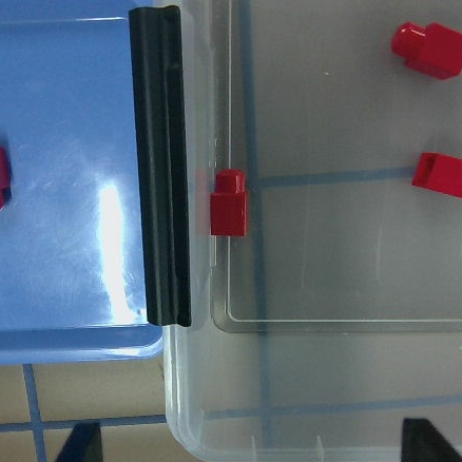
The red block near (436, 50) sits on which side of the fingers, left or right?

right

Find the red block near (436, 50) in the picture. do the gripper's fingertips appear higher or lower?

lower

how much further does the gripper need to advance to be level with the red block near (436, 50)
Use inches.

~10.2 in

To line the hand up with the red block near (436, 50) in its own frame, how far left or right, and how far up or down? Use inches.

right: 6.8 in, up: 7.8 in

